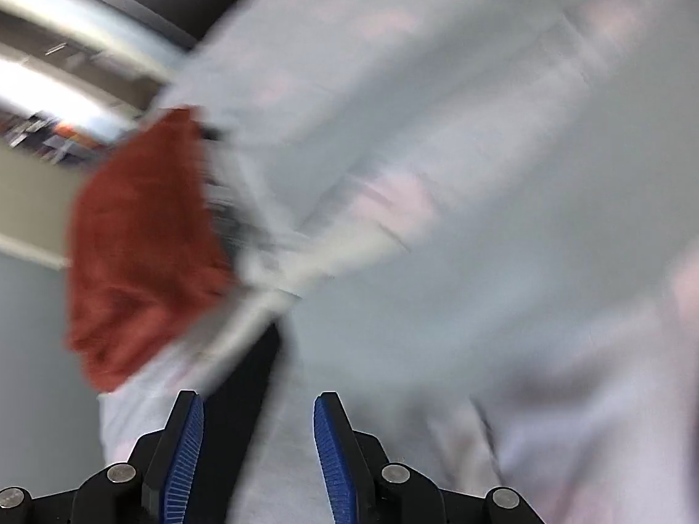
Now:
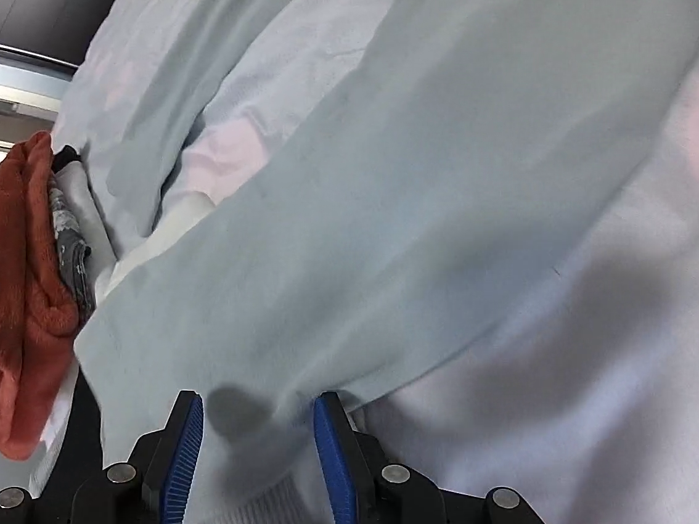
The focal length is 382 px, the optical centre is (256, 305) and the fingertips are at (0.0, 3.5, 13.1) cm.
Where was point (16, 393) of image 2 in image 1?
[159, 331]
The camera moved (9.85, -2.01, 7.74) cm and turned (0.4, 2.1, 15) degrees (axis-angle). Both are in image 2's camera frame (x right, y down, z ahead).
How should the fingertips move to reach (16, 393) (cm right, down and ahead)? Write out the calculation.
Same point in image 1: (159, 331)
Lens distortion: too large to triangulate
Depth by eye ~ 26.2 cm
Right of the camera ~ -19.6 cm
Down from the camera ~ 7.1 cm
Offset = (right, down, depth) - fingertips = (-19.6, 7.1, 26.2) - (0.0, 3.5, 13.1) = (-19.6, 3.6, 13.1) cm
If I closed now, would that point be between the fingertips? no
